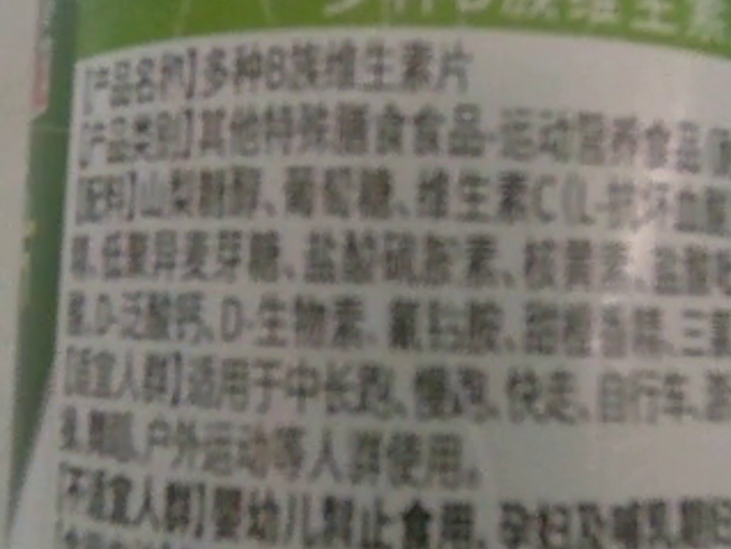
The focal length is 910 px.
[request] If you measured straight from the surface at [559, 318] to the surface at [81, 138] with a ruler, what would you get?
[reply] about 0.029 metres
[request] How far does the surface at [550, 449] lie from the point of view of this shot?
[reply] about 0.043 metres
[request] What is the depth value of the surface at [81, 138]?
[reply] about 0.053 metres
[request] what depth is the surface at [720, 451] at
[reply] about 0.046 metres
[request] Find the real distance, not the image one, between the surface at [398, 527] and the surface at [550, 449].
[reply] about 0.008 metres
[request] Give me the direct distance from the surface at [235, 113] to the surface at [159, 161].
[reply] about 0.005 metres
